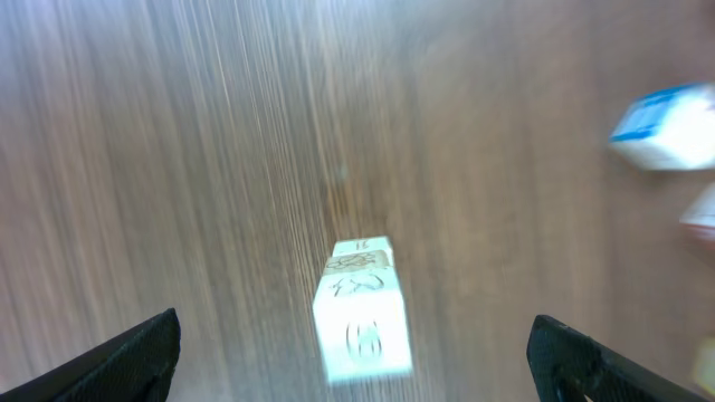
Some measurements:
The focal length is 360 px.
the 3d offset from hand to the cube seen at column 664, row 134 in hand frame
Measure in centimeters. 15.5 cm to the right, then 2.6 cm up, then 10.7 cm forward
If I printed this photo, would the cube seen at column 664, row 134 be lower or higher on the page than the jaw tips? higher
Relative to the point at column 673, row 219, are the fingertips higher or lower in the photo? lower
